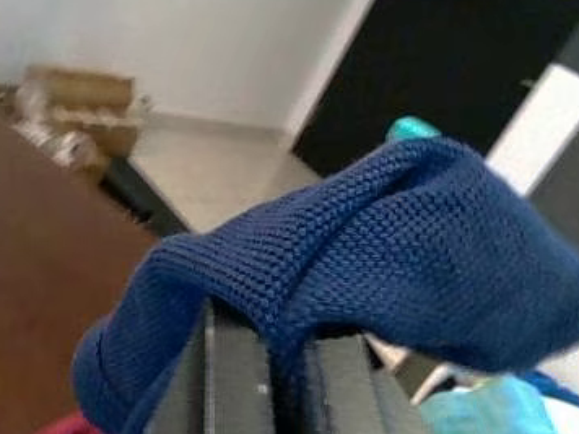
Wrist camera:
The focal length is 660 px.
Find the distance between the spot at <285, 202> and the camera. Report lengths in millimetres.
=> roughly 102 millimetres
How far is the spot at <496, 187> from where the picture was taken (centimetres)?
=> roughly 10.4 centimetres
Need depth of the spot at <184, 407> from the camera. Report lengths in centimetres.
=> roughly 7.4 centimetres
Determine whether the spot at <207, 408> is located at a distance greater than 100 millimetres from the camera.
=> no
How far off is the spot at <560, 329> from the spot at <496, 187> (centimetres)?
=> roughly 2.5 centimetres
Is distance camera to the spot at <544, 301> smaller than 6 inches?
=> yes
